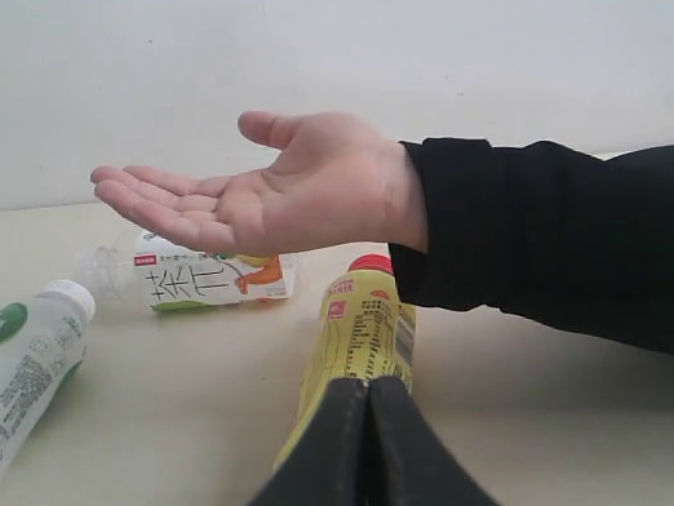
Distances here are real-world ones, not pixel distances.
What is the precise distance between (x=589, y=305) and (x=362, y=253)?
28.0cm

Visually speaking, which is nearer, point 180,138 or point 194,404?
point 194,404

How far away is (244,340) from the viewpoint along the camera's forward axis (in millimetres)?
468

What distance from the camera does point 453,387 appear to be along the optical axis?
1.298 feet

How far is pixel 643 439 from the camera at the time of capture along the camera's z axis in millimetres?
345

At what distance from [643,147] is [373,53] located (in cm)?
30.8

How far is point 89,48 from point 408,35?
30.9cm

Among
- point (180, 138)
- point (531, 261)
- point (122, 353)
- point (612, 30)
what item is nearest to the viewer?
point (531, 261)

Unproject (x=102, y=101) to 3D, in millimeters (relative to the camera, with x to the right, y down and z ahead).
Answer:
(-238, -154, 659)

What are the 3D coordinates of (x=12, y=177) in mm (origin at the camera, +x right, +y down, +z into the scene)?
(-352, -82, 709)

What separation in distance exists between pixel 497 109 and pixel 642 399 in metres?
0.37

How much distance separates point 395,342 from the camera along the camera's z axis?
1.182 feet

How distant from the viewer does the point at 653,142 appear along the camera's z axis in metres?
0.67

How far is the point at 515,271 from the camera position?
28.5cm

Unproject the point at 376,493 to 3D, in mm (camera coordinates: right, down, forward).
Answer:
(6, 37, 97)

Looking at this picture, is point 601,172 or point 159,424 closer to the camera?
point 601,172

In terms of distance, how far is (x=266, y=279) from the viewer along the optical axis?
0.48m

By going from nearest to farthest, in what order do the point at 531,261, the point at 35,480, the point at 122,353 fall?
the point at 531,261 < the point at 35,480 < the point at 122,353

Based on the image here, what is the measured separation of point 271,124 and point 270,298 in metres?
0.20

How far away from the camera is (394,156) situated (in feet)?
0.95

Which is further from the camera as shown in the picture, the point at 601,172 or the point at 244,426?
the point at 244,426

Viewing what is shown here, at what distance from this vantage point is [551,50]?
62.0 cm

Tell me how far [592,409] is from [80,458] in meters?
0.30
